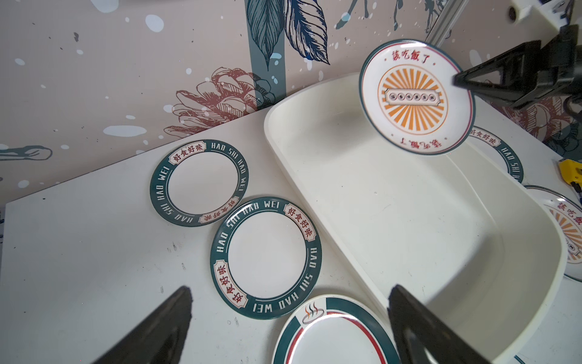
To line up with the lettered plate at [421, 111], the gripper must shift right.
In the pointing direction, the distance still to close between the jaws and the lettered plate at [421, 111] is 25.6 cm.
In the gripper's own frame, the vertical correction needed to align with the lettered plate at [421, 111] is 3.2 cm up.
